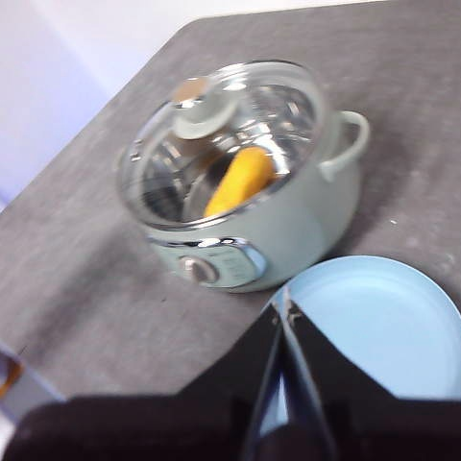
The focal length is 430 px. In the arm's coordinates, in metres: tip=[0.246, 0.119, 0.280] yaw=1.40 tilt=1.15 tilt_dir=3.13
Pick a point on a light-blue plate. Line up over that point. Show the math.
Light-blue plate: pixel (381, 311)
Going straight down, the gripper lands: below the picture
Offset right in the picture ~ 0.014 m
Offset up in the picture ~ 0.151 m
Picture right, in the arm's axes = (cos(yaw), sin(yaw)) = (cos(1.40), sin(1.40)) = (0.170, 0.985)
Picture up, in the arm's axes = (-sin(yaw), cos(yaw)) = (-0.985, 0.170)
Move = offset right * picture right + offset up * picture up = 0.014 * (0.170, 0.985) + 0.151 * (-0.985, 0.170) = (-0.146, 0.039) m
New position = tip + move = (0.246, 0.119) + (-0.146, 0.039) = (0.100, 0.158) m
Length of the move = sqrt((-0.146)**2 + 0.039**2) = 0.151 m
Lined up before the move (within 0.02 m)? 0.151 >= 0.02, so no
